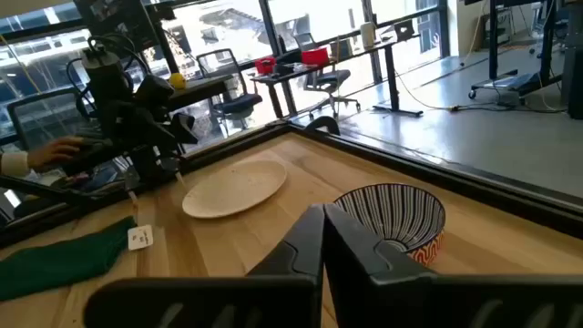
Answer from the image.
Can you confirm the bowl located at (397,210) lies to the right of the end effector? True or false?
True.
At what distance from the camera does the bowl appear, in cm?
35.0 cm.
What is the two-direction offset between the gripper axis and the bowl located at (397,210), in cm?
Right 10.9 cm, down 11.7 cm.
